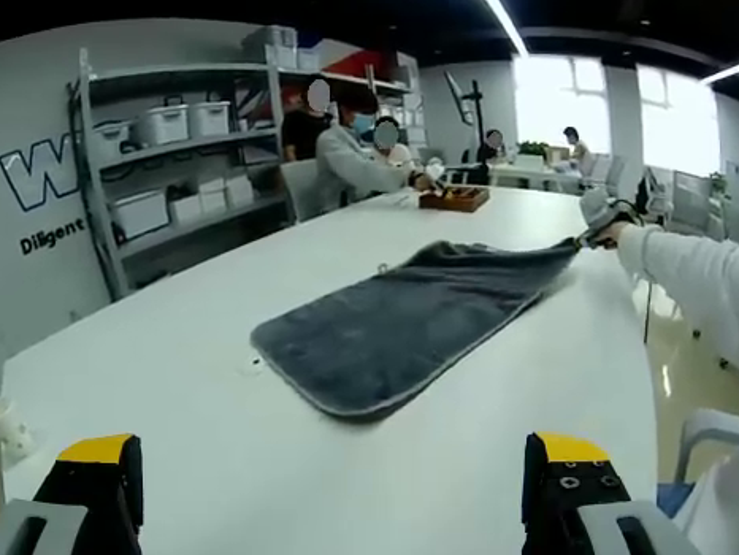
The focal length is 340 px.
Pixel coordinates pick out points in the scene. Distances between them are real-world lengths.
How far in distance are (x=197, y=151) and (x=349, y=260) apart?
2.38m

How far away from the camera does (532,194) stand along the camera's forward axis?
171.5 centimetres

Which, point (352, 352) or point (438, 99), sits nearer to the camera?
point (352, 352)

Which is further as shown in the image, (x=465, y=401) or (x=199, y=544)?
(x=465, y=401)

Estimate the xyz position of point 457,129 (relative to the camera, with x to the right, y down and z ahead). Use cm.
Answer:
(173.5, -281.0, 581.4)

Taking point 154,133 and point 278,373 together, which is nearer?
point 278,373

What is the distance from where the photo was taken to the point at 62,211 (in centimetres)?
157.2

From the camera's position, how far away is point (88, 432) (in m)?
0.32

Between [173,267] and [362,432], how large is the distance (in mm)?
2648

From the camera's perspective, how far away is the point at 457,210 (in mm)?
1375

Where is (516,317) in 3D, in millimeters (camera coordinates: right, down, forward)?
(268, 70, 566)

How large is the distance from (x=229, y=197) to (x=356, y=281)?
2154 millimetres

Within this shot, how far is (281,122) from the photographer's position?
2.14 metres

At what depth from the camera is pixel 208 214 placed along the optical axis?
2238 mm

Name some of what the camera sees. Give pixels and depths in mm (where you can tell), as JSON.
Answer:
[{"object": "white sleeve", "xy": [727, 284]}, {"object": "white table", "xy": [291, 514], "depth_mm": 256}, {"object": "shelf", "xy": [172, 149]}, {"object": "towel", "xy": [402, 327], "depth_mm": 554}]

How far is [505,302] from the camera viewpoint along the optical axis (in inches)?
23.99

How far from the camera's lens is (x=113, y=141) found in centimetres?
147.4

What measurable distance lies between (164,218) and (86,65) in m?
1.25
